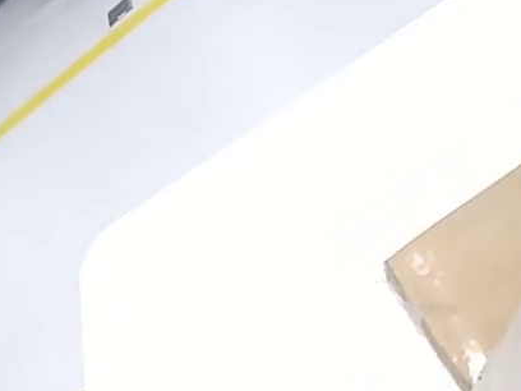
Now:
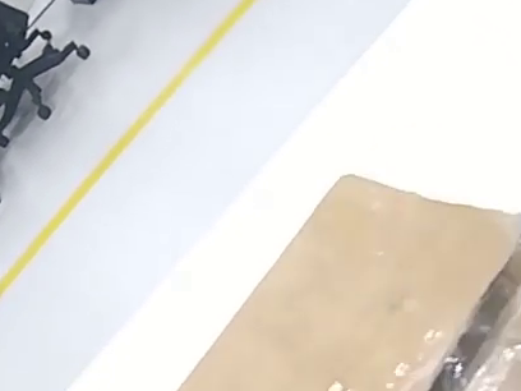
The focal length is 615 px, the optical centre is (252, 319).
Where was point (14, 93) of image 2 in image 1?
out of view
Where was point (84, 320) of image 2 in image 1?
[225, 74]
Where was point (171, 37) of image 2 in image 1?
out of view
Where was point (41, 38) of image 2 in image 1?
out of view
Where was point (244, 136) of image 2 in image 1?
out of view
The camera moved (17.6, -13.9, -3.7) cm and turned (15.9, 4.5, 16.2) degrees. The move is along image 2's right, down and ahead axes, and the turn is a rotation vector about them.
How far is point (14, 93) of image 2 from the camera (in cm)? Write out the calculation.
Same point in image 1: out of view, so can't triangulate
Depth by eye ~ 309.3 cm
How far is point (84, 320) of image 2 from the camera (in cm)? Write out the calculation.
Same point in image 1: (225, 74)
Lens distortion: small
With the camera's turn undone = (225, 74) rotated by (-15.9, -4.5, -16.2) degrees = (139, 275)
Disparity in x = 139 - 84 = 55 px
Pixels from centre = 139 - 252 = -113 px
Depth = (focal length * move right - pixels from centre * move ahead) / disparity = (615 * 17.6 - (-113) * (-3.7)) / 55 = (10824 - 418.1) / 55 = 10405.9 / 55 = 189.2 cm
